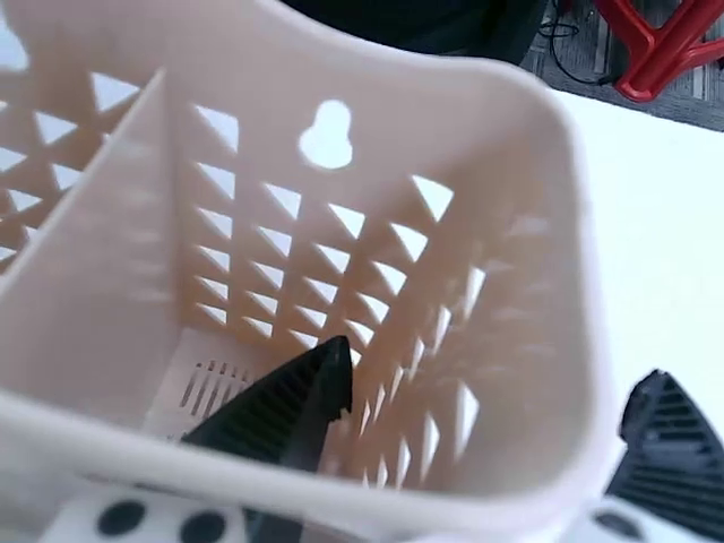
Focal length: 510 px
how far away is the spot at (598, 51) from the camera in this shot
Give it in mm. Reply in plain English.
Close to 1024 mm.
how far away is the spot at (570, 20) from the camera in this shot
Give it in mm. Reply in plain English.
Close to 1035 mm.
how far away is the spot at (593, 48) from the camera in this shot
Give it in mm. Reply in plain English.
Close to 1025 mm.
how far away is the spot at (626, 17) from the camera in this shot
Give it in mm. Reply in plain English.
Close to 982 mm.
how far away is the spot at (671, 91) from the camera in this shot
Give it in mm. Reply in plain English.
Close to 1022 mm.
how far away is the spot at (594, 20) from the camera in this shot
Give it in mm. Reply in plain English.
Close to 1041 mm.
